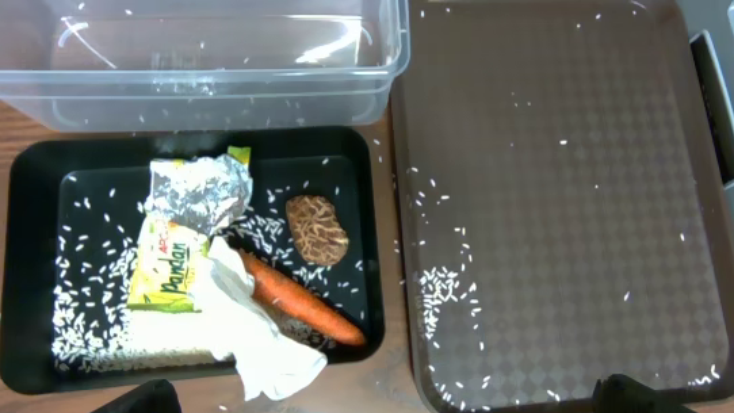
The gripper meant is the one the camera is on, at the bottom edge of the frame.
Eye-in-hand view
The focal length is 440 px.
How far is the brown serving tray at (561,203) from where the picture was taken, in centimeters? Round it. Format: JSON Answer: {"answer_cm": 40}
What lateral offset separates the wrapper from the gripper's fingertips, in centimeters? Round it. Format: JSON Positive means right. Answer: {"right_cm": -16}
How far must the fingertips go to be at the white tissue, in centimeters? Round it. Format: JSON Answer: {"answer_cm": 22}
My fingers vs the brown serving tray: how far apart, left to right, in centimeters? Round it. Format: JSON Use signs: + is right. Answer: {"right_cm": 16}
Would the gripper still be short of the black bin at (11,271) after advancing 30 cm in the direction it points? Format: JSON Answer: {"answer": false}
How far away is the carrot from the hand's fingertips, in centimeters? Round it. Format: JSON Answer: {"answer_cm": 26}
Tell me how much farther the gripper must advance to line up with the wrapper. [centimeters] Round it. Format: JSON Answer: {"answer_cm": 25}
